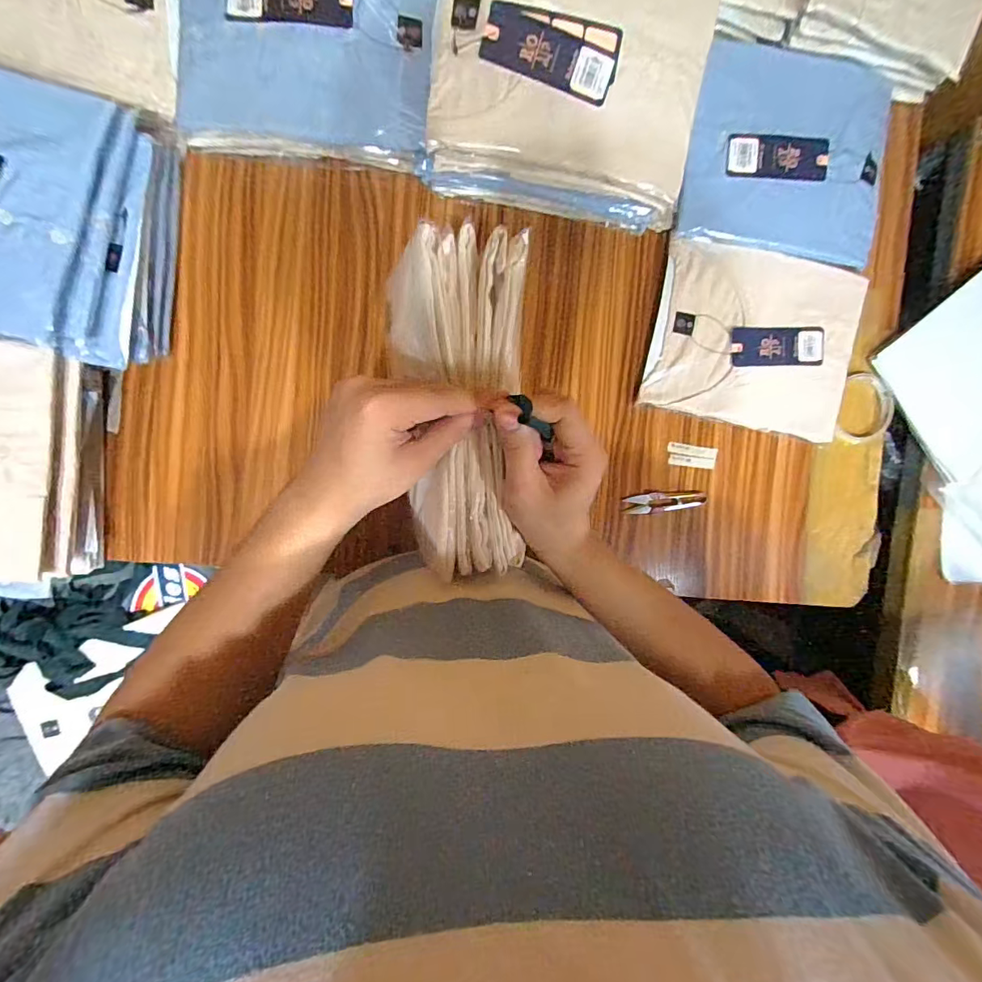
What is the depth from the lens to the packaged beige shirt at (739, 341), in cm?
56.9
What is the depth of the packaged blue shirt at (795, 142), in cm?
54.8
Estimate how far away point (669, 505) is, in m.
0.578
